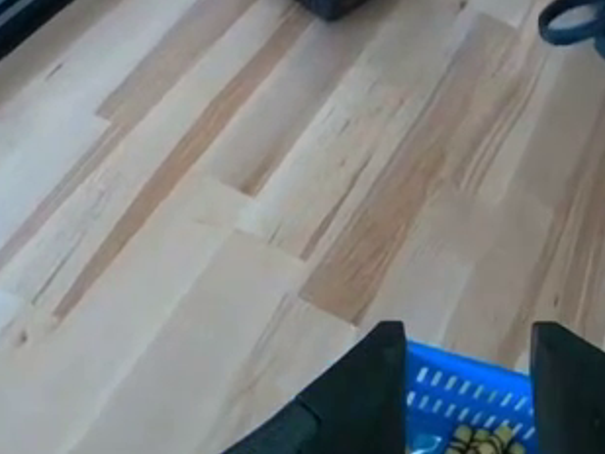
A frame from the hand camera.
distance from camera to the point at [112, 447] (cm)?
about 31.4 centimeters
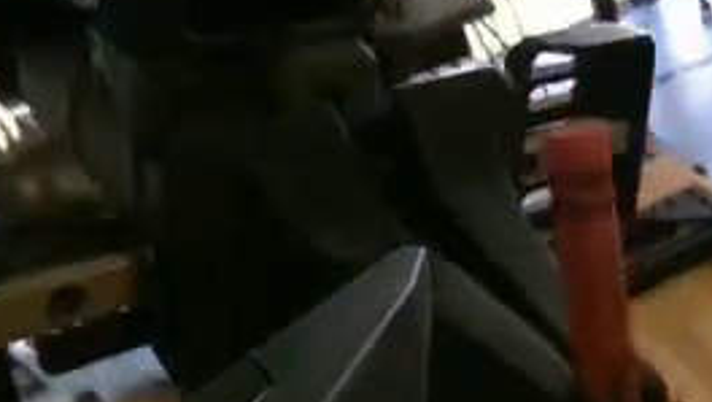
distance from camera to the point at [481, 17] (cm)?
about 98.5 centimeters
